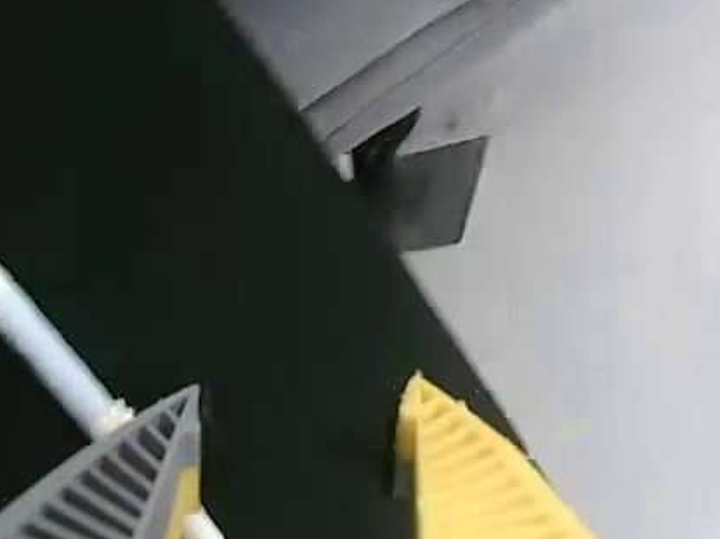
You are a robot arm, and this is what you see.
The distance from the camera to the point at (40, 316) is twenty-six centimetres.
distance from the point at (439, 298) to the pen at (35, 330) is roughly ninety-one centimetres
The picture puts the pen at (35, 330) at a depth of twenty-five centimetres.
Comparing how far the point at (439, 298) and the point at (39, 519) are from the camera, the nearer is the point at (39, 519).
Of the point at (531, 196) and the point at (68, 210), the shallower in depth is the point at (68, 210).
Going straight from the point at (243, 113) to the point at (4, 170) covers thirteen centimetres.
